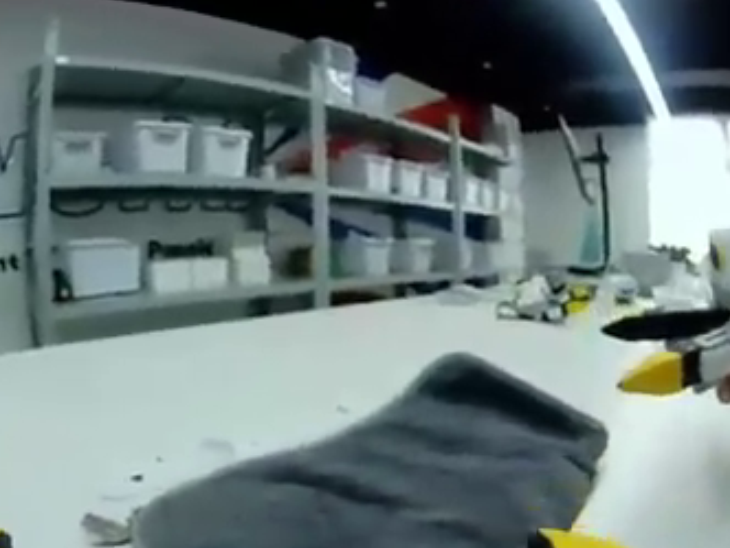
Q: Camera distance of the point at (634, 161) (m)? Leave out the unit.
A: 4.98
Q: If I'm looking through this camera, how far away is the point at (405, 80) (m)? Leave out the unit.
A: 4.45
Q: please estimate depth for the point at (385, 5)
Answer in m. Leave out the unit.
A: 3.09
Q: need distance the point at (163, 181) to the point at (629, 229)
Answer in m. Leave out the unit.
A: 5.17
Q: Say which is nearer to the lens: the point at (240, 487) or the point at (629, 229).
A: point at (240, 487)
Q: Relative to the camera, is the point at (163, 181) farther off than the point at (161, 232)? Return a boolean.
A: false
